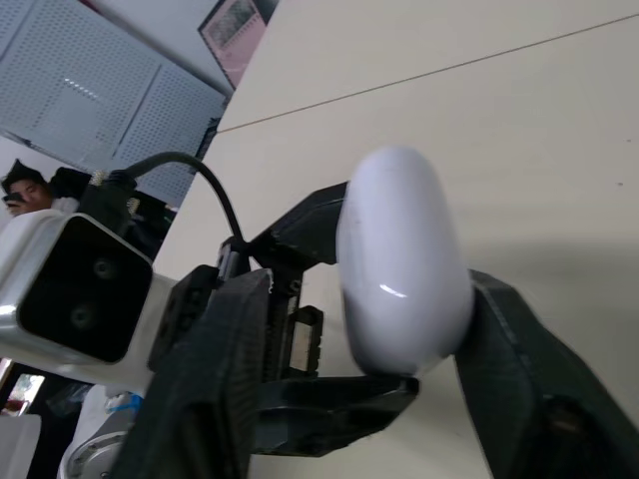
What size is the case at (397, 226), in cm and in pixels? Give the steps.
Actual size: about 4.9 cm
Endpoints: (387, 147), (418, 372)
Apparent size = sqrt((418 - 387)^2 + (372 - 147)^2) = 227 px
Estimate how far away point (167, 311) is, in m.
0.16
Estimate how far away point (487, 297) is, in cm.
7.4
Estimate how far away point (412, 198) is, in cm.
8.0
